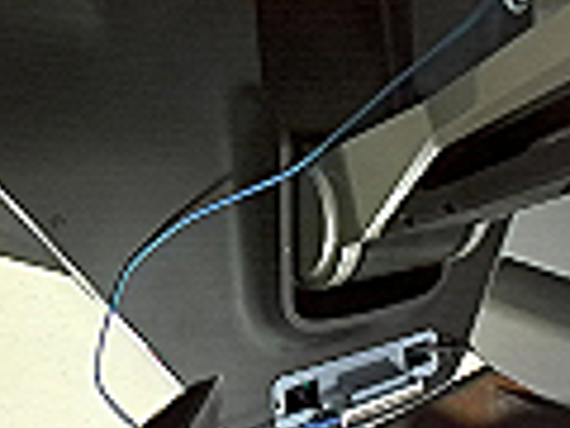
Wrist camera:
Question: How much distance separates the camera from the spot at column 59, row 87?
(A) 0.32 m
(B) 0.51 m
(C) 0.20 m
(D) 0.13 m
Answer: (A)

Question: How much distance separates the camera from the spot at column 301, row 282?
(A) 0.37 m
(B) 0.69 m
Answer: (A)

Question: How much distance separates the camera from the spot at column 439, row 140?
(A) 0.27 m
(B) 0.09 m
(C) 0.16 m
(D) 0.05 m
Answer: (A)

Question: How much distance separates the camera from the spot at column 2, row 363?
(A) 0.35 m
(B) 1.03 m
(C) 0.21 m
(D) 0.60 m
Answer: (D)

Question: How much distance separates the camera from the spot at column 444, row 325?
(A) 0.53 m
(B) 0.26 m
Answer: (A)

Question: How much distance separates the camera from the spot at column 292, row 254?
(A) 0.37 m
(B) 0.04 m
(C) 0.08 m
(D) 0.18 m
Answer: (A)

